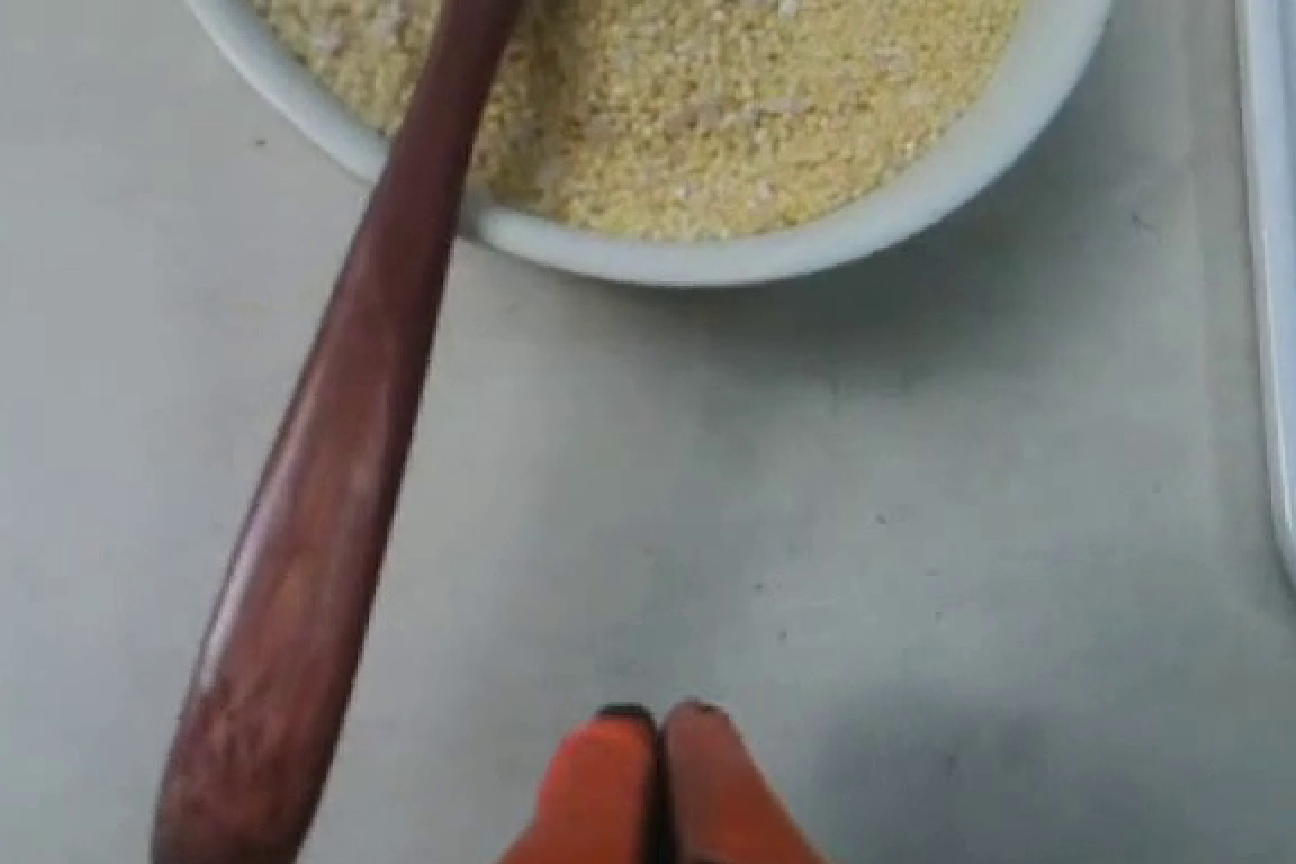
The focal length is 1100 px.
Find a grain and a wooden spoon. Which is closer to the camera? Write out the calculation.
Grain: pixel (644, 118), depth ≈ 14.0 cm
Wooden spoon: pixel (259, 725), depth ≈ 10.2 cm
Comparison: 10.2 < 14.0
Answer: wooden spoon
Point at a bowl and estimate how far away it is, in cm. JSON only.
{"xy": [750, 259], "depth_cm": 12.9}
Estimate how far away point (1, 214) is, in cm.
16.2
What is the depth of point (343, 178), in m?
0.173
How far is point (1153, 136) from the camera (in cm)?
20.6
